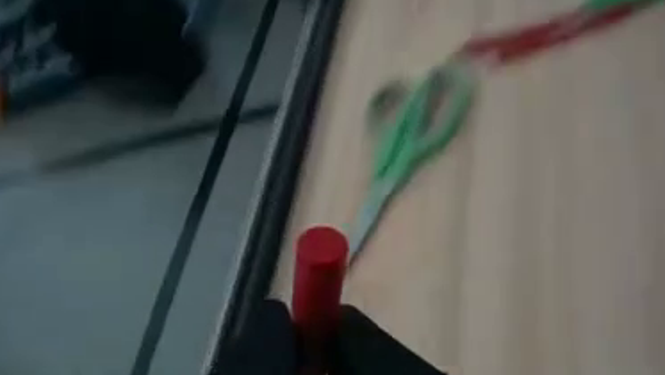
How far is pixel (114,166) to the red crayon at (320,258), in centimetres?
About 242.8 centimetres

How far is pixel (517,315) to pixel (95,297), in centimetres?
About 185.9 centimetres

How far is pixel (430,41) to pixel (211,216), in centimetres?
About 147.5 centimetres

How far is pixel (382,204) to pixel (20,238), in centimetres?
About 242.3 centimetres

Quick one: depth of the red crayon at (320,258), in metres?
About 0.087 metres

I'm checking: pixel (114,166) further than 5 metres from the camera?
No

